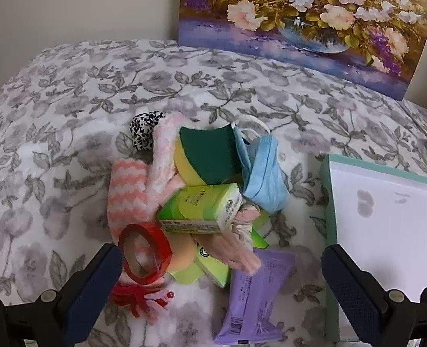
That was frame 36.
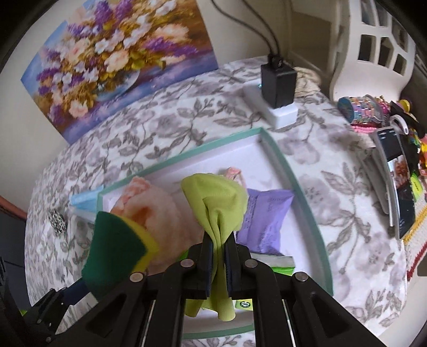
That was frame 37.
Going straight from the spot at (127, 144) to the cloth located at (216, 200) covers 11.4 inches.
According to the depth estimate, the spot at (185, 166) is 9.6 inches from the camera.
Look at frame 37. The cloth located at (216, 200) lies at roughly 4.8 inches from the camera.
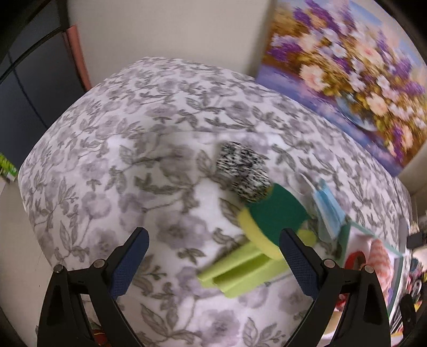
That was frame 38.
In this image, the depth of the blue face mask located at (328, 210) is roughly 8.5 inches.
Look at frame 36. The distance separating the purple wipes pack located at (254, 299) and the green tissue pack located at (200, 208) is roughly 3.6 inches.
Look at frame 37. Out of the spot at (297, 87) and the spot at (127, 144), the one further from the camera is the spot at (127, 144).
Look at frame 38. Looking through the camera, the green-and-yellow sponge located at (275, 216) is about 7.0 inches away.
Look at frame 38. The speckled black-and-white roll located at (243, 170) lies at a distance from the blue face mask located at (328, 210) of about 6.3 inches.
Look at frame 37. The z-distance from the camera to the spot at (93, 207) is 9.5 inches.
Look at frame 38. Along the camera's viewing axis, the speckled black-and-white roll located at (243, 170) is 9.2 inches out.
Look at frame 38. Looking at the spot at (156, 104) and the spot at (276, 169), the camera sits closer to the spot at (276, 169).
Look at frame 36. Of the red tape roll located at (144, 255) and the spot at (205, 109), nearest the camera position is the red tape roll located at (144, 255).
